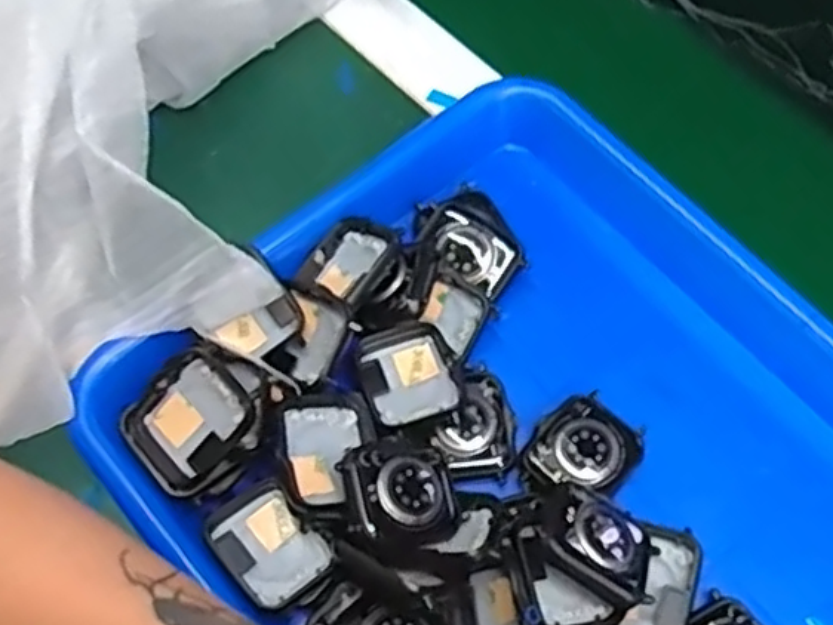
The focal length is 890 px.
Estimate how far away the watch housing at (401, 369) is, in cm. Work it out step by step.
Edge pixels: (361, 389), (455, 359)
Real size ≈ 3.8 cm
Apparent size = √((455 - 361)² + (389 - 359)²) = 99 px
Distance = focal length · real size / apparent size = 890 · 3.8 / 99 = 34.2 cm
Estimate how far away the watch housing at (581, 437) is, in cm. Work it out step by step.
Edge pixels: (520, 454), (642, 454)
Real size ≈ 4.7 cm
Apparent size = 642 - 520 = 122 px
Distance = focal length · real size / apparent size = 890 · 4.7 / 122 = 34.3 cm
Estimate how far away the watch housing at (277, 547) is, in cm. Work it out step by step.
Edge pixels: (230, 502), (312, 597)
Real size ≈ 4.5 cm
Apparent size = √((312 - 230)² + (597 - 502)²) = 125 px
Distance = focal length · real size / apparent size = 890 · 4.5 / 125 = 32.0 cm
